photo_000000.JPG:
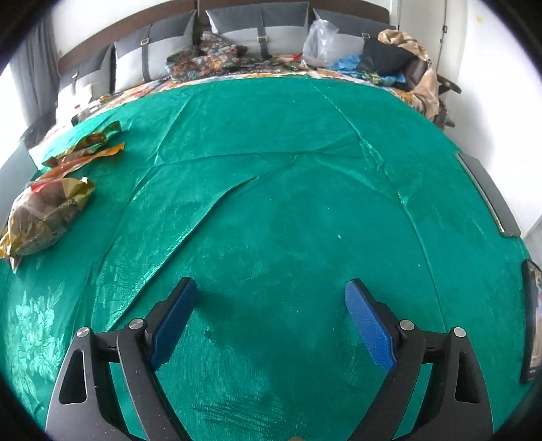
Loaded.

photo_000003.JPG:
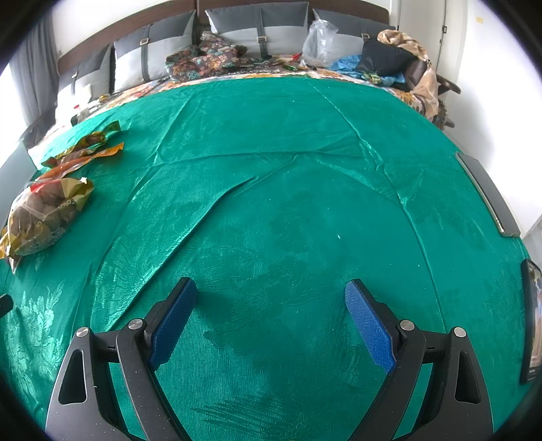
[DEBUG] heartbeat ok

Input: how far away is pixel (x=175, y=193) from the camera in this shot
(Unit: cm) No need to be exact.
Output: 17 cm
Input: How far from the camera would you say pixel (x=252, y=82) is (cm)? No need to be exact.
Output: 38 cm
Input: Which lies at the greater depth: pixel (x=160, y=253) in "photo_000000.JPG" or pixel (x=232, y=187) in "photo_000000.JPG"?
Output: Pixel (x=232, y=187) in "photo_000000.JPG"
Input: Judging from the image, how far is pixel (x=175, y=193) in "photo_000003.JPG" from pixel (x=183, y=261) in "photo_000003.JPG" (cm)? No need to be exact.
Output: 7 cm
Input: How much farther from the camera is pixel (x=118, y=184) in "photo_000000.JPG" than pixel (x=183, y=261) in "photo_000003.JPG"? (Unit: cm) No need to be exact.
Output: 5 cm
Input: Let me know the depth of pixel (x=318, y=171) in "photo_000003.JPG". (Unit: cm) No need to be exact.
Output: 18 cm
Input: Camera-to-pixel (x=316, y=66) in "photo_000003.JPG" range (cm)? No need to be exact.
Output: 84 cm
